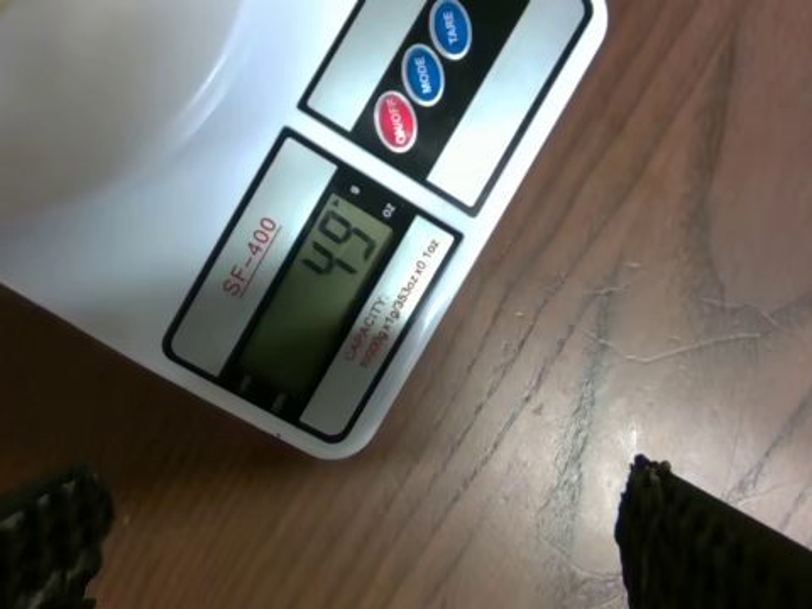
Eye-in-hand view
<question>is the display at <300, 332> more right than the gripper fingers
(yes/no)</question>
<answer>no</answer>
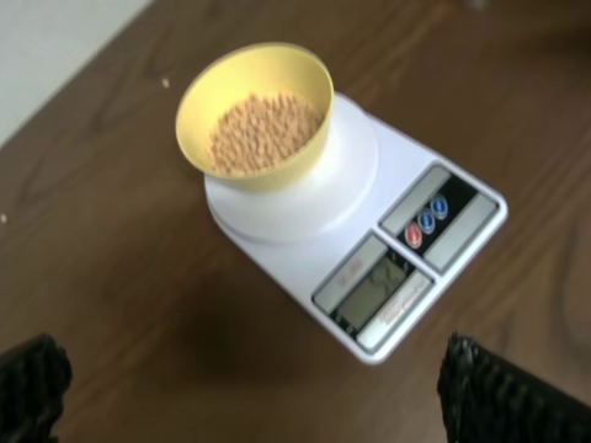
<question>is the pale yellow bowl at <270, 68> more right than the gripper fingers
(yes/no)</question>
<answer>yes</answer>
